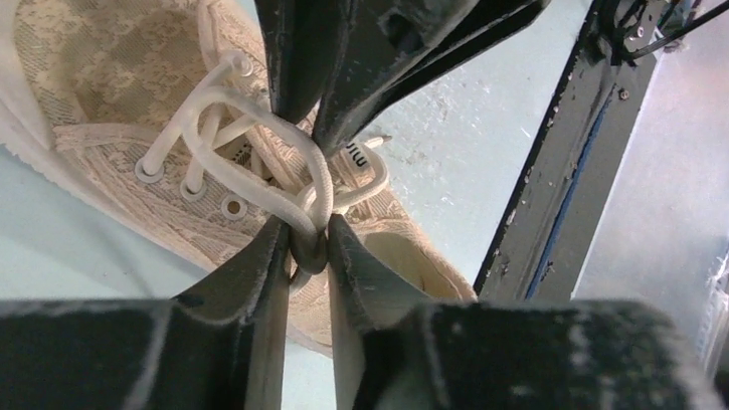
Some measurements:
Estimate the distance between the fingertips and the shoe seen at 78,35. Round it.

Roughly 4in.

